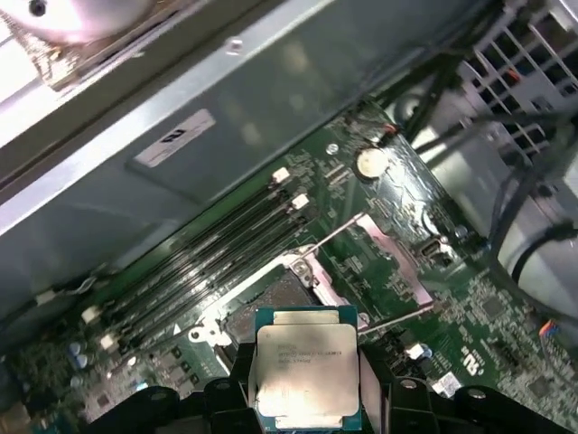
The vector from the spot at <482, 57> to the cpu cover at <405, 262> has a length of 13.9 cm.
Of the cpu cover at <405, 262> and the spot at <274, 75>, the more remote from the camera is the cpu cover at <405, 262>.
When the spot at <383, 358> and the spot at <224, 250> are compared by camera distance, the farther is the spot at <224, 250>.
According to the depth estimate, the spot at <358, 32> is 14.6 cm from the camera.
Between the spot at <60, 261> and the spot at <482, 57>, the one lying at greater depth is the spot at <482, 57>.
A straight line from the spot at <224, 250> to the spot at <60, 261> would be 9.5 cm long.
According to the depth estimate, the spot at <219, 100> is 12.7 cm from the camera.
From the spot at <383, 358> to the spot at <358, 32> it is 13.0 cm.
